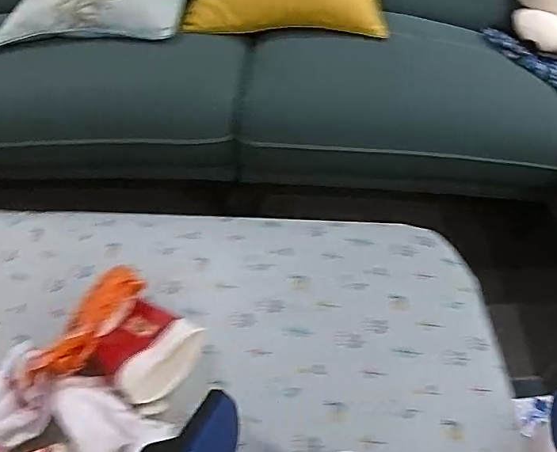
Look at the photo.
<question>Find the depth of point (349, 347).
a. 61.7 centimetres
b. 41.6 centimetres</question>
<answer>b.</answer>
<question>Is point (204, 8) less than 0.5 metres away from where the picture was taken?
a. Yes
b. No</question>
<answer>b.</answer>
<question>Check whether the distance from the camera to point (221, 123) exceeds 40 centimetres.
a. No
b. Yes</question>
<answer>b.</answer>
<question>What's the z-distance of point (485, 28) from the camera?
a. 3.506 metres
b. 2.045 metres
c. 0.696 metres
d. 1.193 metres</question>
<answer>d.</answer>
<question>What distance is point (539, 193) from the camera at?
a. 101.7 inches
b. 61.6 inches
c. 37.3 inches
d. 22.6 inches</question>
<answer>c.</answer>
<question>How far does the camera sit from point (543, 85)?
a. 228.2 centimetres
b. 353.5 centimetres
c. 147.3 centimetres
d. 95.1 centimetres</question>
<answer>d.</answer>
